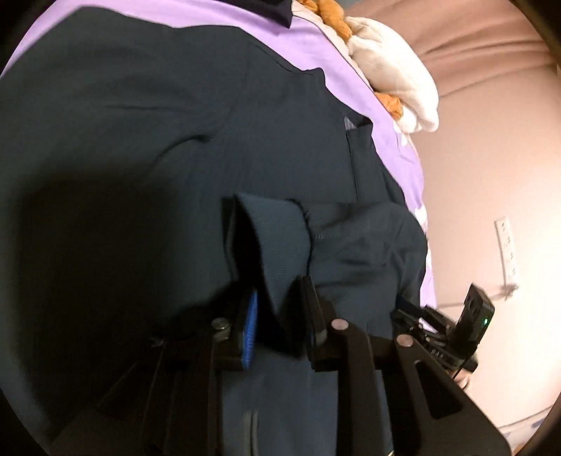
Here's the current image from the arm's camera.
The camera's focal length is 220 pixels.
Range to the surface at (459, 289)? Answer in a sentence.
Looking through the camera, the surface at (459, 289) is about 77.5 cm away.
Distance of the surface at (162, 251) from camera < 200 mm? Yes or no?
Yes.
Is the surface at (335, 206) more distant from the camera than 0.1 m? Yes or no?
Yes.
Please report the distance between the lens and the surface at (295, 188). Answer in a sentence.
The distance from the camera to the surface at (295, 188) is 17.6 cm.
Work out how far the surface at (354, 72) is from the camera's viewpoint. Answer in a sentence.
Looking through the camera, the surface at (354, 72) is about 34.4 cm away.
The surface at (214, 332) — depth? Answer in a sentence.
The z-distance from the camera to the surface at (214, 332) is 7.3 cm.
